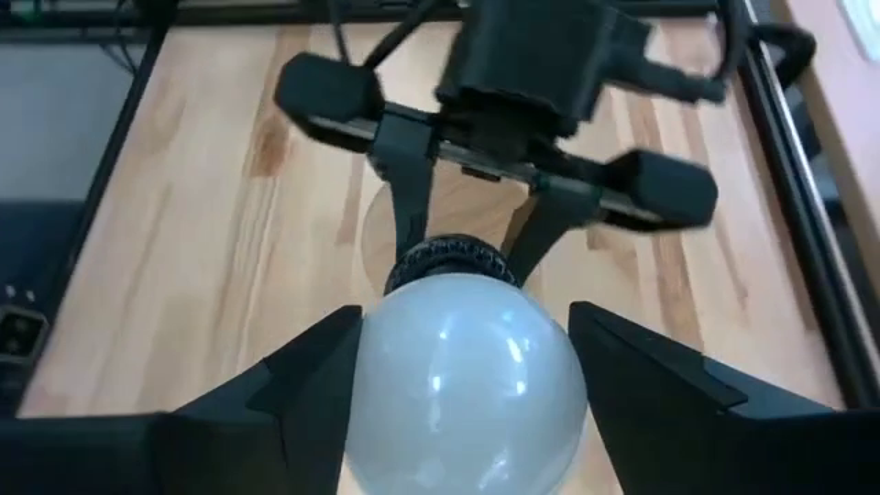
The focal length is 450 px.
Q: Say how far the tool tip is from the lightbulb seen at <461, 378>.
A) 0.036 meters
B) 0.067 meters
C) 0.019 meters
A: C) 0.019 meters
